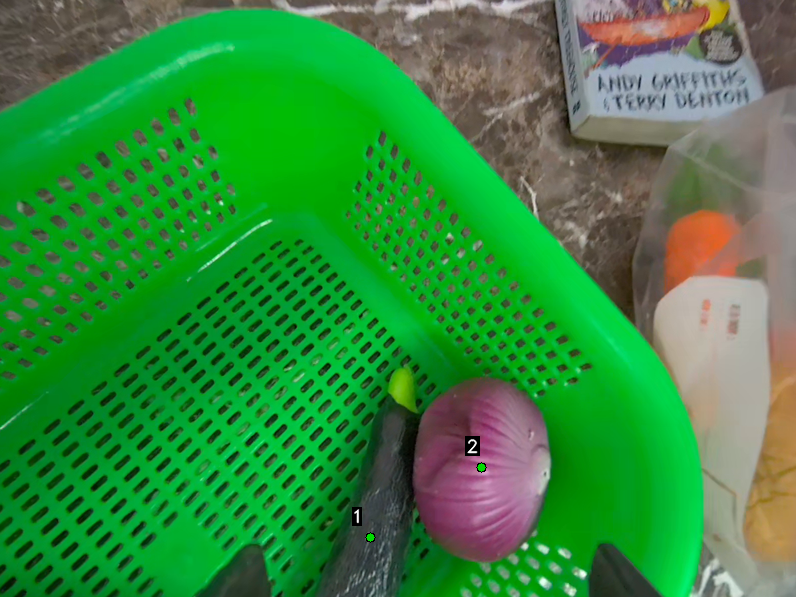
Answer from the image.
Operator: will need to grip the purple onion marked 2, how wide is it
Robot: approximately 5.9 cm
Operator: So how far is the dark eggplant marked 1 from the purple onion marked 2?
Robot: approximately 5.8 cm
